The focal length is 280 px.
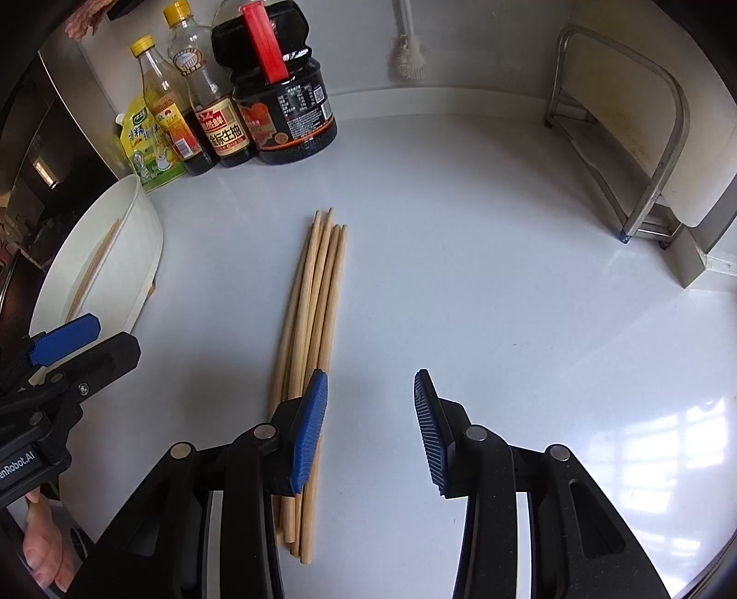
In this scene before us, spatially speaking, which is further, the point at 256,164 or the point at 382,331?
the point at 256,164

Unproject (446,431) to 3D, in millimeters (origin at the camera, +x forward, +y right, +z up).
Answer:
(80, 23, -36)

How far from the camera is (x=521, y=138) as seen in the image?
0.256 meters

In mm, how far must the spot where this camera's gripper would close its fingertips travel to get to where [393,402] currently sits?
35

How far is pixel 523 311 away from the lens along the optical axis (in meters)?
0.168

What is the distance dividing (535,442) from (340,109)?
1.335 feet

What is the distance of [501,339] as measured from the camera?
0.537 feet

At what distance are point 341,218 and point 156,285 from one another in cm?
20.8

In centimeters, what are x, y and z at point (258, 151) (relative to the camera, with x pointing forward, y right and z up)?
(28.1, -13.4, 19.5)

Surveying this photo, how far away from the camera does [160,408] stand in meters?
0.176

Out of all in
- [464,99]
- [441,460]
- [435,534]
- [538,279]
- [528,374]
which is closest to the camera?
[441,460]

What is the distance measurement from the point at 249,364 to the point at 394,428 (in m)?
0.106

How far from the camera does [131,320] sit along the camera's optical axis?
0.204 meters

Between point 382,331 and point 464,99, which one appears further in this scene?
point 464,99

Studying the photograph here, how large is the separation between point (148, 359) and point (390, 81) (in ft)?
1.362

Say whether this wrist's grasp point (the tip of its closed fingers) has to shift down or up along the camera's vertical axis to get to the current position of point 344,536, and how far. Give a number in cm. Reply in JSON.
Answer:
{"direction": "down", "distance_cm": 9.1}

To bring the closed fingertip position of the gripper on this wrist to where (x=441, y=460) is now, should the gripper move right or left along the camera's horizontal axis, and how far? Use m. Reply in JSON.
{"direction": "right", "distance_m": 0.020}

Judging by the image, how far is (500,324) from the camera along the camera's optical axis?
16.8 cm

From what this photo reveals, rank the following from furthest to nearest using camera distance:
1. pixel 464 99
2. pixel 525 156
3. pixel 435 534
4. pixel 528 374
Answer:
pixel 464 99 > pixel 525 156 > pixel 528 374 > pixel 435 534

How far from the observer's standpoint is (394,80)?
0.883 feet

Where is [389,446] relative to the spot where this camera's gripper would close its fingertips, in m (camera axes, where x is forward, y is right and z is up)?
(0.018, 0.010, -0.038)

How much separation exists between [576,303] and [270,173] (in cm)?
32.6

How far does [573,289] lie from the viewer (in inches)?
6.63

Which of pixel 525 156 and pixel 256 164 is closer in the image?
pixel 525 156

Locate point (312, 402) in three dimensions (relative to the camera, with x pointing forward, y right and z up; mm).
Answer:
(97, -20, -32)

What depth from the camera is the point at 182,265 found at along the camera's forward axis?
0.242 m

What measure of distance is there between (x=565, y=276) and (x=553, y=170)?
143 mm
